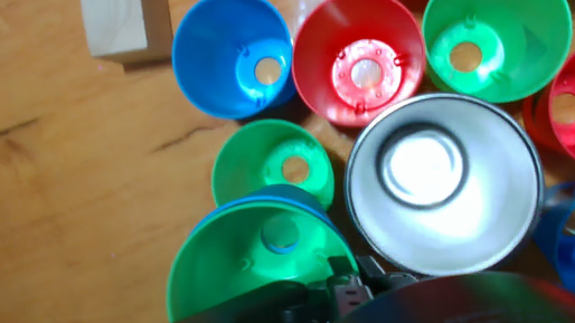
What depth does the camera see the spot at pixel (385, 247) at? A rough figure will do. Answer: 27 centimeters.
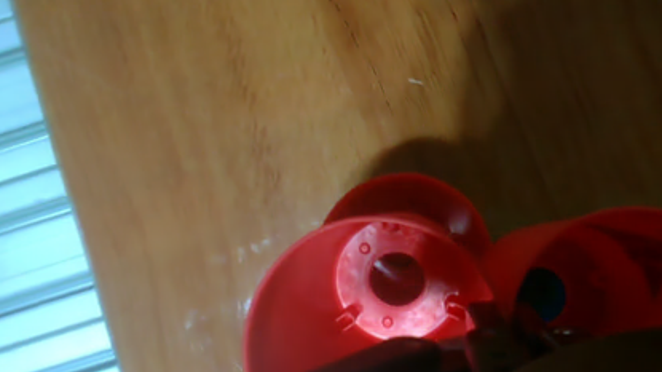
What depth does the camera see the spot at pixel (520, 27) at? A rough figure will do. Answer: 40 centimeters.
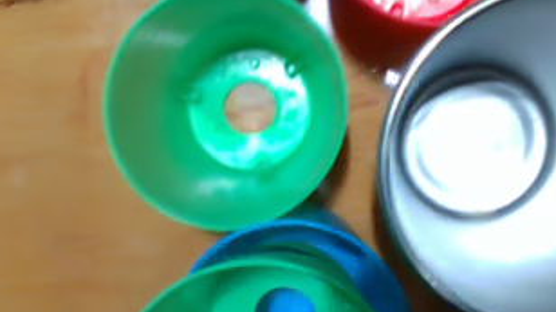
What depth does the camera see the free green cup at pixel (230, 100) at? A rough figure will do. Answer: 34 centimeters.
